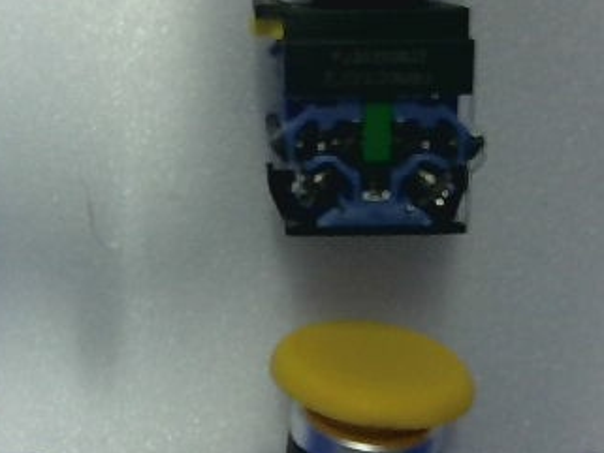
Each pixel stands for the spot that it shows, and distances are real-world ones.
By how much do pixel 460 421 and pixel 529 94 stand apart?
0.073 metres

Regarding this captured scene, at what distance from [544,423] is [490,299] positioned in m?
0.031

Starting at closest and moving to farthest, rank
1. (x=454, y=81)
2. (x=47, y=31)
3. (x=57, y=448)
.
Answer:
(x=454, y=81)
(x=47, y=31)
(x=57, y=448)

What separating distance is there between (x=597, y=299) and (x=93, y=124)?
4.44 inches

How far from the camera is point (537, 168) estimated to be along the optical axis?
18.4 centimetres

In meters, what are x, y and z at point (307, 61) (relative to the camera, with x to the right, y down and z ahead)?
(0.001, -0.028, 0.144)

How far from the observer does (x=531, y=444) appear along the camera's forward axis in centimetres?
19.9

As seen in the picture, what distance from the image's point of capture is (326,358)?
0.562 ft

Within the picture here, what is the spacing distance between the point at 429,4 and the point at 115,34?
63 millimetres

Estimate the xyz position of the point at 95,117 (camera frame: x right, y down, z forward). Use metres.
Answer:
(-0.042, -0.022, 0.176)

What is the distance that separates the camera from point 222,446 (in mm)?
195

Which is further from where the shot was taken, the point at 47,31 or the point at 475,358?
the point at 475,358

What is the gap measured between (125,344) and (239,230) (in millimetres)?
35

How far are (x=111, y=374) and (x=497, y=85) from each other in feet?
0.334

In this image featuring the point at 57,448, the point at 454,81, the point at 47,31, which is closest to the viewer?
the point at 454,81

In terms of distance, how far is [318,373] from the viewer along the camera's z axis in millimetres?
166

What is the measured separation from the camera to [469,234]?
18.7 centimetres

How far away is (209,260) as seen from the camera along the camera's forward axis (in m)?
0.185

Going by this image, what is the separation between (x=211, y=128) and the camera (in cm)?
17.8

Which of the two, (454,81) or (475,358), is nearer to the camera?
(454,81)

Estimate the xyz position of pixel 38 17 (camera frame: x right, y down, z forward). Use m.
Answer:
(-0.053, -0.042, 0.170)

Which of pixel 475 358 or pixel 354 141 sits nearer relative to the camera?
pixel 354 141

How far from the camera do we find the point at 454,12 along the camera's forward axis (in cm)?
14.5
